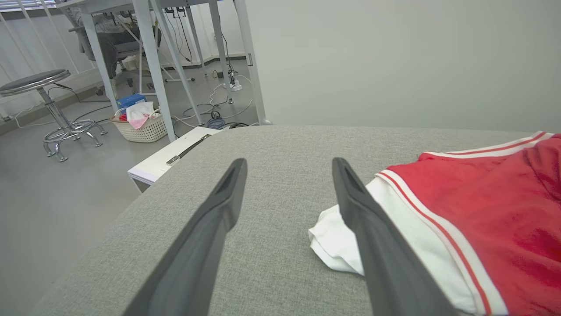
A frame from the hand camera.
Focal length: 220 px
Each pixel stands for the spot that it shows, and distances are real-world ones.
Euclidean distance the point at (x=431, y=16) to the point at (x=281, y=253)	0.561 metres
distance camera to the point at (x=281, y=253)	0.200 metres
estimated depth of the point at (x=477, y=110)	0.521 metres
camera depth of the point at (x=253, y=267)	0.192 metres
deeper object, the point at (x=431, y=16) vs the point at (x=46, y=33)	the point at (x=46, y=33)
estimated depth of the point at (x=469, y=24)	0.433 metres
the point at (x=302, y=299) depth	0.166 metres
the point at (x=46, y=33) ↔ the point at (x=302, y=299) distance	3.207 metres
